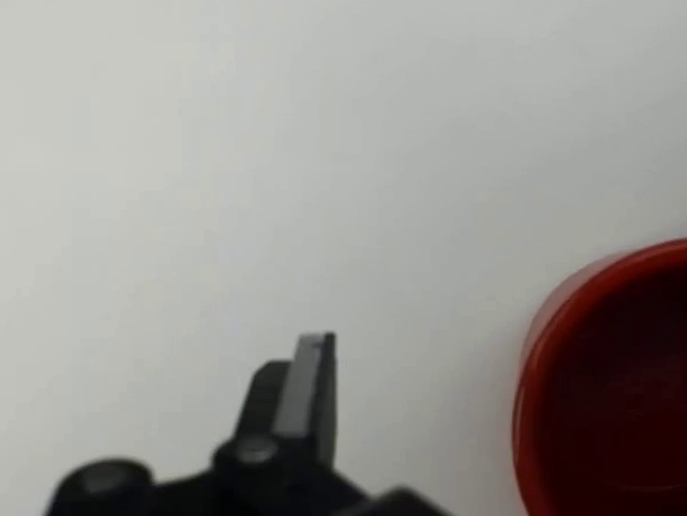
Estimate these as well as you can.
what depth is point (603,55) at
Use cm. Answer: 26.5 cm.
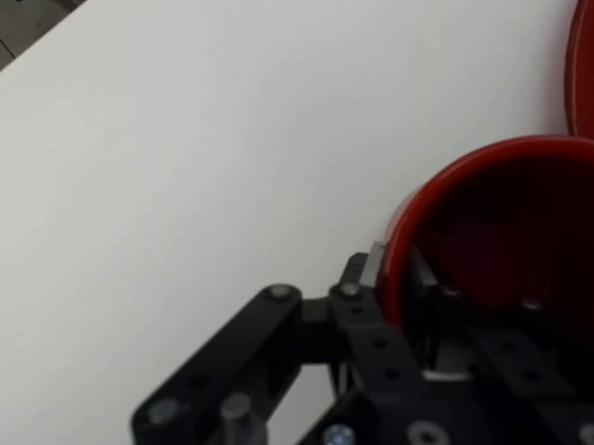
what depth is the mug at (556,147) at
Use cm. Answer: 14.5 cm.
